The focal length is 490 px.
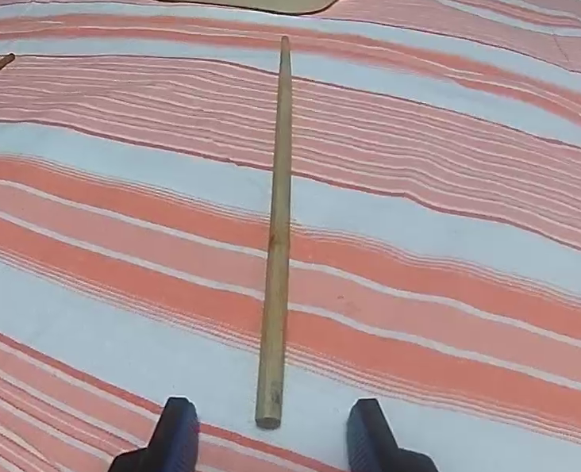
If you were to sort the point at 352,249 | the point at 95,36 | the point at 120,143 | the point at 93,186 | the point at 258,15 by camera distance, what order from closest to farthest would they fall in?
the point at 352,249, the point at 93,186, the point at 120,143, the point at 95,36, the point at 258,15

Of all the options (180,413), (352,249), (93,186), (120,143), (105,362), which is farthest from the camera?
(120,143)

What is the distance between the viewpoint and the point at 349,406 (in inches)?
4.95

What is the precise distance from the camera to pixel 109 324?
0.464ft

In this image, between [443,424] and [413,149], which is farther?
[413,149]

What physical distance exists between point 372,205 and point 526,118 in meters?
0.125

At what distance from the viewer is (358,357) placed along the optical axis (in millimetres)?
137

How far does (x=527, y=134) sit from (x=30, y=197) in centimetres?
23.8

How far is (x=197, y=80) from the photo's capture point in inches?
9.94

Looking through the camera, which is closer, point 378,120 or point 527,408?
point 527,408

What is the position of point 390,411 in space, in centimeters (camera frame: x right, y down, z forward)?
(2.8, 4.7, 12.4)

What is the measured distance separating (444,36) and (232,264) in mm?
252

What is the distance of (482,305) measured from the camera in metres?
0.151

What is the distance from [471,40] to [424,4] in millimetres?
78

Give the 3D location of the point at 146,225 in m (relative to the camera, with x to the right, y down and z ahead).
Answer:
(-0.052, -0.004, 0.173)

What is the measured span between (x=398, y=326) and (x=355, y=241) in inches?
1.45

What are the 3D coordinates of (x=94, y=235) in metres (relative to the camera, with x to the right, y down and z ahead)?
(-0.071, -0.001, 0.169)

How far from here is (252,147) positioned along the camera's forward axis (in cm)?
20.8

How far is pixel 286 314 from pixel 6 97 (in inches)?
8.91

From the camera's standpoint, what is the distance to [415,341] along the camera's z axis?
0.462 ft

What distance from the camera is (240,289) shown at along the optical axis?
0.153 m

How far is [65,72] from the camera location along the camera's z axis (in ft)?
0.884

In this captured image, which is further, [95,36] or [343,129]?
[95,36]
